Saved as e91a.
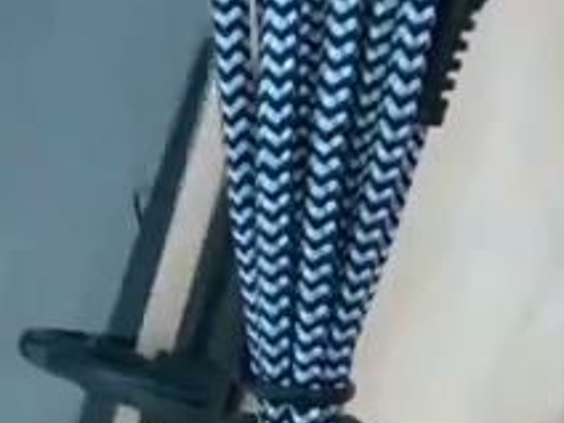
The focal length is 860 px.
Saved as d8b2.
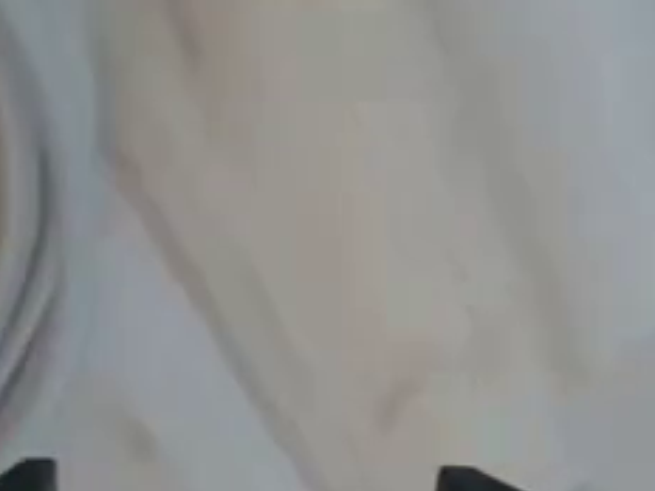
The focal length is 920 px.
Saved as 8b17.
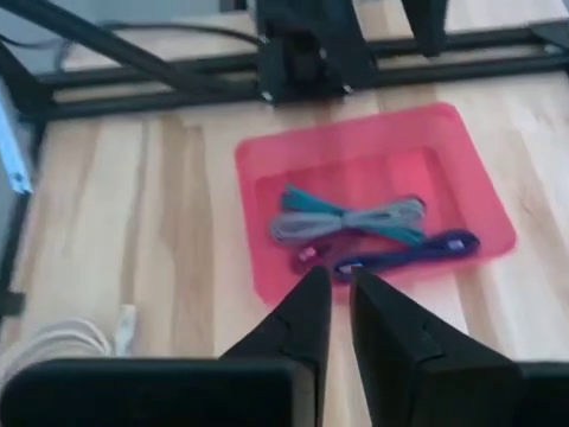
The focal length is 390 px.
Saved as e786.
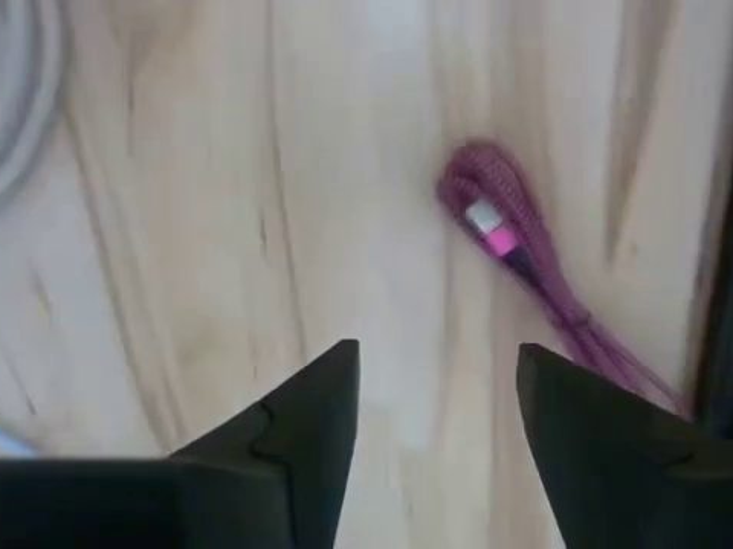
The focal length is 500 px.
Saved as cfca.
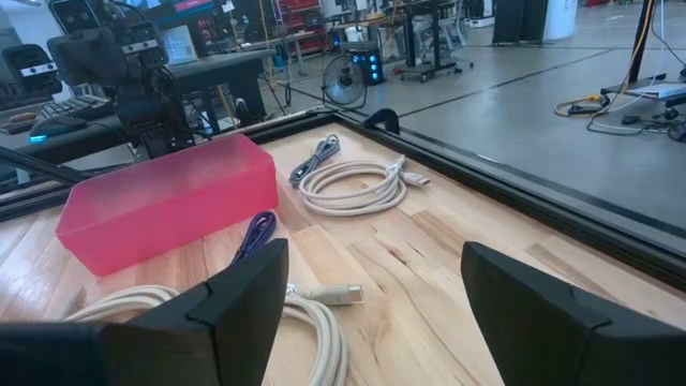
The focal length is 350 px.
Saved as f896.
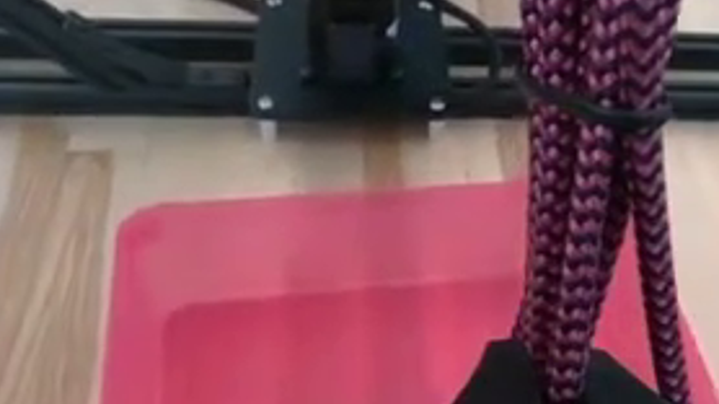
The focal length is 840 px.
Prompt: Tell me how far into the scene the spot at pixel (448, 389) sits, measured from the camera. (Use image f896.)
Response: Roughly 42.0 cm.

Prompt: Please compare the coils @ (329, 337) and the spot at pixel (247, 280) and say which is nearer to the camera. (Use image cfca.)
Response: Looks like the spot at pixel (247, 280).

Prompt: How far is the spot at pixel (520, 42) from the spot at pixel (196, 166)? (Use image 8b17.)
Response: About 48.5 cm apart.

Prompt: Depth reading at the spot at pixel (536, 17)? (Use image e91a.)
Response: Somewhere near 25.7 cm.

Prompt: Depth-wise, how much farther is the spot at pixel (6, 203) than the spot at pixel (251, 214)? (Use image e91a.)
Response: 145.1 cm behind.

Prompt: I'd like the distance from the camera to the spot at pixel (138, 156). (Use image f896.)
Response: It's 53.3 cm away.

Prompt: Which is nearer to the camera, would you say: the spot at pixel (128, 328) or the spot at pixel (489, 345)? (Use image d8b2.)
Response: The spot at pixel (128, 328) is nearer the lens.

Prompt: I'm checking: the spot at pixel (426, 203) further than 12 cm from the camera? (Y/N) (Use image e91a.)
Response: Y.

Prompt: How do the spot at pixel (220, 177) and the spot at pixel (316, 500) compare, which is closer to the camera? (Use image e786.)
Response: The spot at pixel (316, 500) is closest.

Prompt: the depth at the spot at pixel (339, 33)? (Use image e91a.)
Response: Its depth is about 8.2 cm.

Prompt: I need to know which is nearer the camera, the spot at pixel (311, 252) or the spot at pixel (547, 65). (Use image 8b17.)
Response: The closer one is the spot at pixel (311, 252).

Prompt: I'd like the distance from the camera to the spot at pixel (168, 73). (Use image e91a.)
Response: Close to 141.5 cm.

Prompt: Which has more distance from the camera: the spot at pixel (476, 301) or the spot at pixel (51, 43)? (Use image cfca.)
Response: The spot at pixel (51, 43) is more distant.

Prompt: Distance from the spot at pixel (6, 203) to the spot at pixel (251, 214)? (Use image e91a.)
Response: That's roughly 153.4 cm.

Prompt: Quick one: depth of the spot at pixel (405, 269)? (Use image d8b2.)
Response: Maybe 20.6 cm.

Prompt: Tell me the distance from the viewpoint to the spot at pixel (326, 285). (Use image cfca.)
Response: I'd say 33.0 cm.

